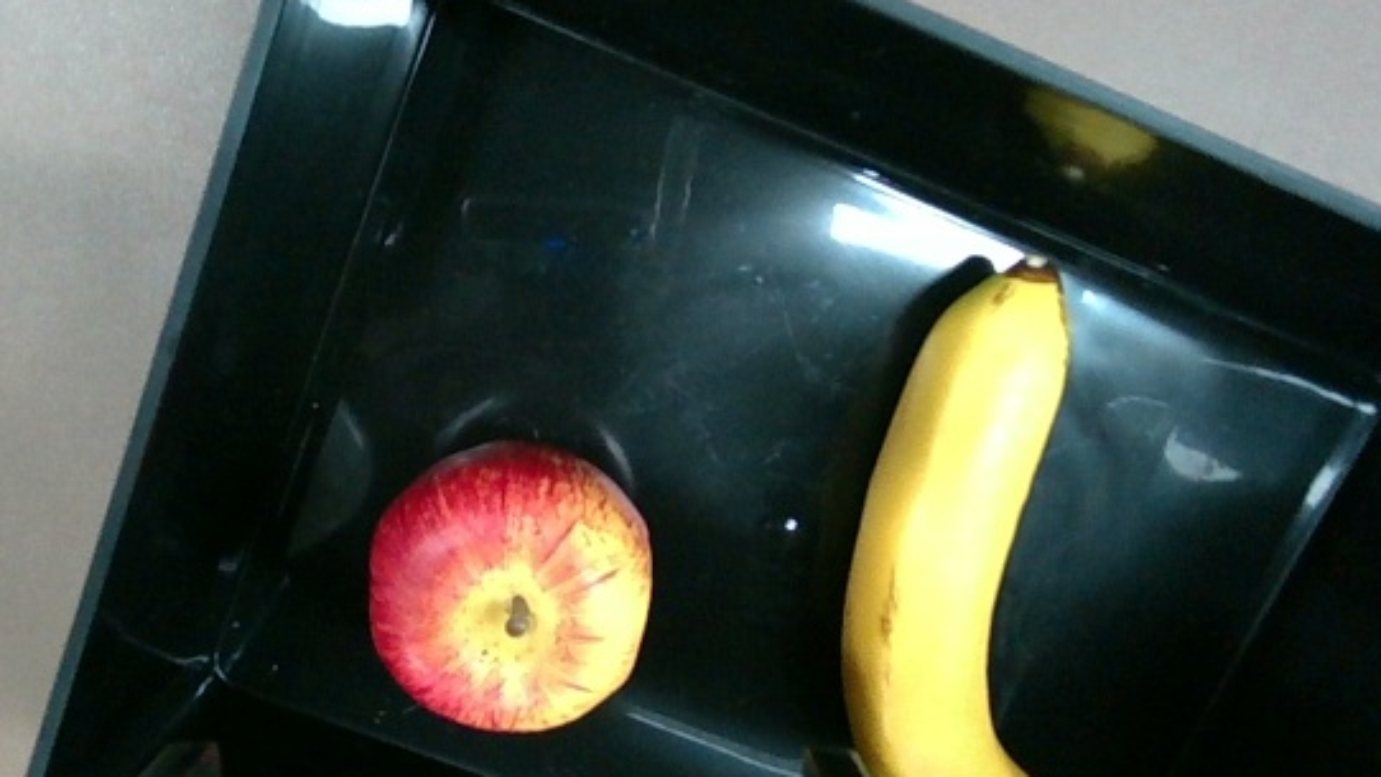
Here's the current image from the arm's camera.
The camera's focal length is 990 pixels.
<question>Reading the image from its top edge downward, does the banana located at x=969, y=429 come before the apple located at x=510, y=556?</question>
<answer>yes</answer>
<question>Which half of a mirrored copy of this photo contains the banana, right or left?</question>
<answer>left</answer>
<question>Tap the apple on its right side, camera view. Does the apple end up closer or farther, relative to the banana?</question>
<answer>farther</answer>
